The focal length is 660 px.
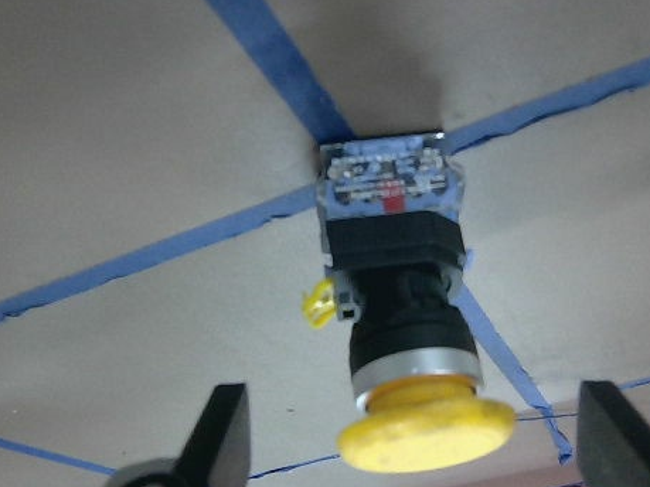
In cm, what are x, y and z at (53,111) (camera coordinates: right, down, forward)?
(-6.3, -3.1, 15.7)

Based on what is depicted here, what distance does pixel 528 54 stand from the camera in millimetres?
151

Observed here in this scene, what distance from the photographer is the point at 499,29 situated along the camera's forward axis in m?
0.14

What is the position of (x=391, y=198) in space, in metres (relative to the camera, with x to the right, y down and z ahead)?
(0.016, -0.011, 0.157)

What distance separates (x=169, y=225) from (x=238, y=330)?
0.242 feet

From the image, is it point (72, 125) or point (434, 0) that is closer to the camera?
point (434, 0)

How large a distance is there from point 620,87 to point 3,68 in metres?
0.14

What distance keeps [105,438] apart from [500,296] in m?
0.22

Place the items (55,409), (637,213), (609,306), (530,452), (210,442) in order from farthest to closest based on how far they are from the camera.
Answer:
(530,452) → (55,409) → (609,306) → (637,213) → (210,442)

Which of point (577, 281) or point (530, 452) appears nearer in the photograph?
point (577, 281)

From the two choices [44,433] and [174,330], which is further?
[44,433]

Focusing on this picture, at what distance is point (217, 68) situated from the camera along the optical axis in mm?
149

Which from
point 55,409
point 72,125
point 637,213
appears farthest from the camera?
point 55,409

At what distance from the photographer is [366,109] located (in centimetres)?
16.3

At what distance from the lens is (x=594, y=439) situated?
13.5 centimetres

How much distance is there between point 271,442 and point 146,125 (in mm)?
261

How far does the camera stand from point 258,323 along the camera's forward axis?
0.26m

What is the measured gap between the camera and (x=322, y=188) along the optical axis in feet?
0.53

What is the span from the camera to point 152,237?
0.664 ft

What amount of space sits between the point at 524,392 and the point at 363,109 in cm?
23.8

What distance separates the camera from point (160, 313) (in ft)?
0.80

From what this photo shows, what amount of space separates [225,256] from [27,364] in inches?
4.33

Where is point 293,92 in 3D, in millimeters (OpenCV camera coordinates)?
(-7, -36, 157)
